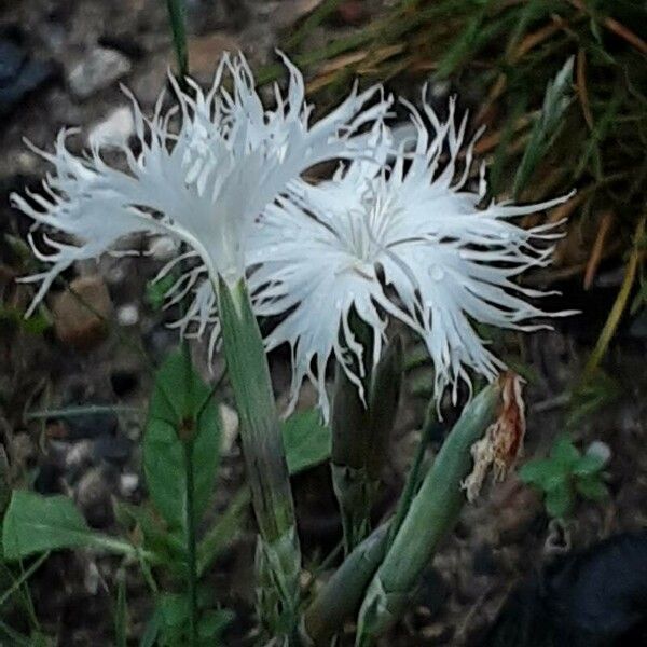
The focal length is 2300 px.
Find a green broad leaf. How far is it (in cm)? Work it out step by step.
Pixel: (169, 446)
Opposite edges: (180, 528), (182, 354)
Span in pixels = sqrt((182 - 180)**2 + (528 - 354)**2) = 174 px
Physical span ~ 1.6 cm
Depth = focal length * physical span / span in pixels = 2300 * 1.6 / 174 = 21.1 cm
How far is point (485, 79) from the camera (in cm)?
27.3
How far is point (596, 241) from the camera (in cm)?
26.2
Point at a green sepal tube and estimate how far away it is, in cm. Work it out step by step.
Pixel: (261, 459)
Opposite edges: (235, 285), (290, 644)
Span in pixels = sqrt((290 - 235)**2 + (644 - 285)**2) = 363 px
Physical span ~ 2.7 cm
Depth = focal length * physical span / span in pixels = 2300 * 2.7 / 363 = 17.1 cm
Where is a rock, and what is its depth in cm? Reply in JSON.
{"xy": [82, 313], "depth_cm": 26.6}
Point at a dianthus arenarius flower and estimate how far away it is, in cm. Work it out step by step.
Pixel: (190, 178)
Opposite edges: (31, 246), (384, 100)
Span in pixels = sqrt((384 - 31)**2 + (246 - 100)**2) = 382 px
Physical span ~ 2.8 cm
Depth = focal length * physical span / span in pixels = 2300 * 2.8 / 382 = 16.9 cm
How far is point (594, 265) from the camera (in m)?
0.260
